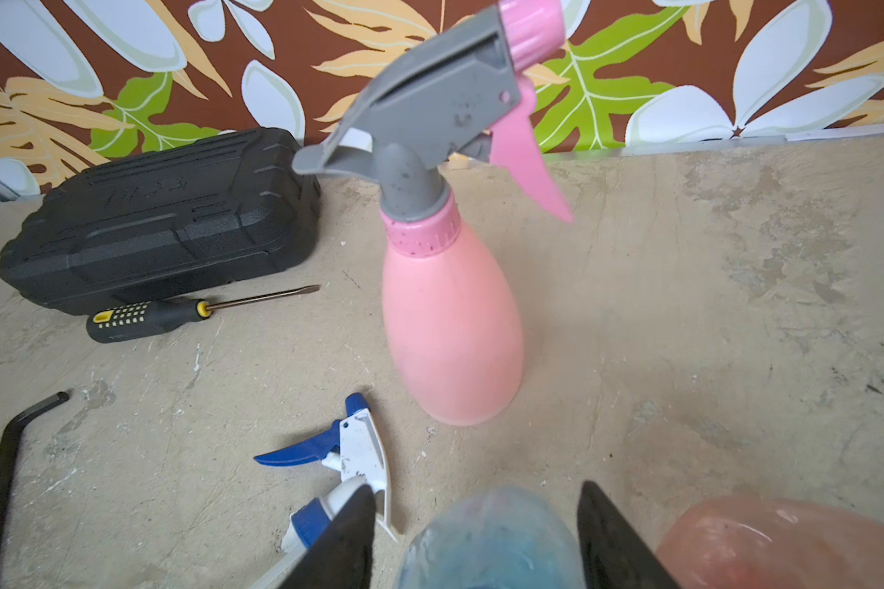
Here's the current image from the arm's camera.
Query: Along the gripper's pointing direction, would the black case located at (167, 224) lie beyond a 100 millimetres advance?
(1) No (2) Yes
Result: (2) Yes
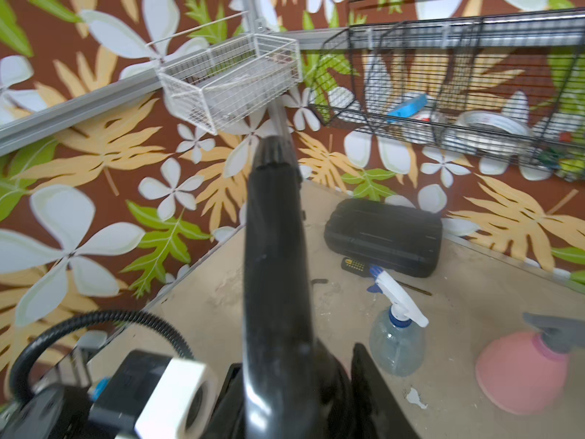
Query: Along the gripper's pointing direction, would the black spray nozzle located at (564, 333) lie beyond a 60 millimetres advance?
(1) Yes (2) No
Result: (1) Yes
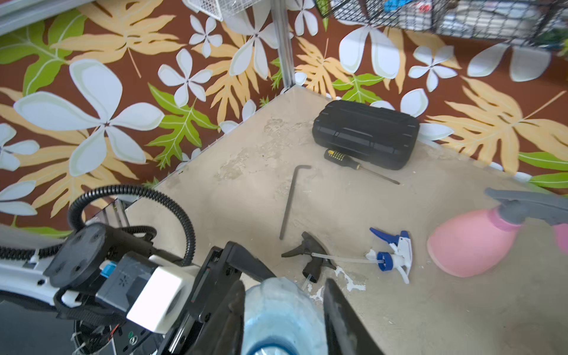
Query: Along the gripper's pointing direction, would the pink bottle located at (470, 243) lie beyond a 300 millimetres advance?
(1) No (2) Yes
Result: (1) No
